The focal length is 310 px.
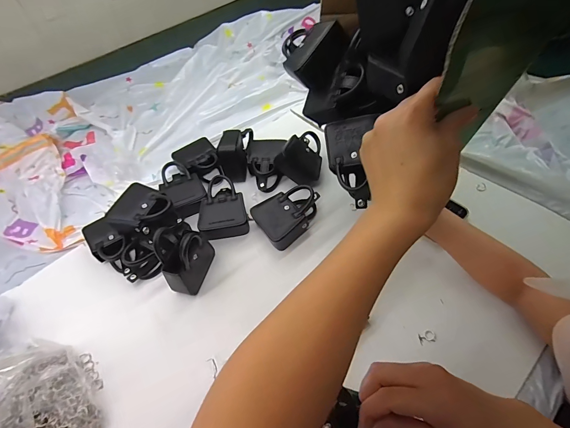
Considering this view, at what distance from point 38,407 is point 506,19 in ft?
1.883

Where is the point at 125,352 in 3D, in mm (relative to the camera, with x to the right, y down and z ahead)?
(-210, 181, 402)

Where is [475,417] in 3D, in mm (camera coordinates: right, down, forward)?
(148, 158, 238)

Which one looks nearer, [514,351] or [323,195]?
[514,351]

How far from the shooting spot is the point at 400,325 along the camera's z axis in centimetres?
39.3

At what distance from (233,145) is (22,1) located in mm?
759

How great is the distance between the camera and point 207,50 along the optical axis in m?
0.787

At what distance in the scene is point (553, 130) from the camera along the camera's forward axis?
56.0 cm

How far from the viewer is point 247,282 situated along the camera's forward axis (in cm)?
44.6

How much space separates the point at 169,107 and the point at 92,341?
1.686 feet

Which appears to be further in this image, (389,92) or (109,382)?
(109,382)

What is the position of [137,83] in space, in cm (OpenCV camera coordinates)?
(-37.3, -33.1, 77.6)

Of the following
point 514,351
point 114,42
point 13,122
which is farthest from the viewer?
point 114,42

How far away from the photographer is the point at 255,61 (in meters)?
0.755

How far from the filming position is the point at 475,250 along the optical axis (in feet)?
1.262

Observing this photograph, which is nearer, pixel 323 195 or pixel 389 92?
pixel 389 92

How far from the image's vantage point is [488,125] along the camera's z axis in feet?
1.817

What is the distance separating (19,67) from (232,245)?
882 millimetres

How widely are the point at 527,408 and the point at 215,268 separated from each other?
0.381 meters

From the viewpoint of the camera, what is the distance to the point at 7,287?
0.472 metres

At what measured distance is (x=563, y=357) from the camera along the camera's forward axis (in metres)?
0.310

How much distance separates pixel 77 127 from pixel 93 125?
44 millimetres

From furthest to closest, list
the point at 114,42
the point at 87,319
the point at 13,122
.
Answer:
the point at 114,42 > the point at 13,122 > the point at 87,319
